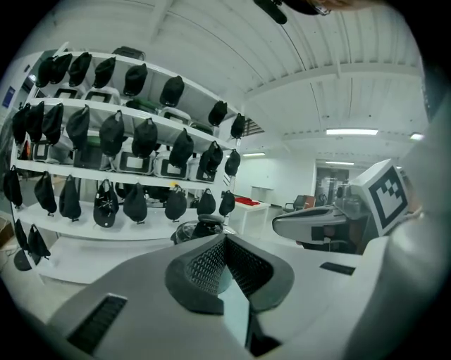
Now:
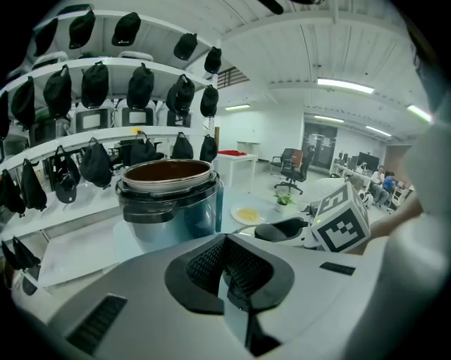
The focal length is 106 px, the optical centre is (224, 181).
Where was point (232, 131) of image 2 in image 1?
[248, 176]
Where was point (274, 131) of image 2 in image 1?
[287, 178]
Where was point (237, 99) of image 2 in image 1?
[253, 147]
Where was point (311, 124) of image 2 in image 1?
[324, 169]
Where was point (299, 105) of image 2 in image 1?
[311, 153]
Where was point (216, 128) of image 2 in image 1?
hidden
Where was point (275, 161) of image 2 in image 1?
[288, 207]
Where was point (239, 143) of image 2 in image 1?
[253, 187]
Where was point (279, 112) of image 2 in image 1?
[292, 159]
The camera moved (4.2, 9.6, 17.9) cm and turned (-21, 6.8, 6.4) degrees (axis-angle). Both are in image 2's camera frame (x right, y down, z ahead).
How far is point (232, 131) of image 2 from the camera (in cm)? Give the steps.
In image 1: (248, 176)
Lens distortion: small
Without the rotation = (248, 176) rotated by (21, -6.8, -6.4) degrees = (234, 133)
Parallax in x = 234 - 232 = 2 px, too small to triangulate
Depth ~ 449.4 cm
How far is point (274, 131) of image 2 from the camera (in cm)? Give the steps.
In image 1: (287, 178)
Lens distortion: too large to triangulate
Depth ~ 363.7 cm
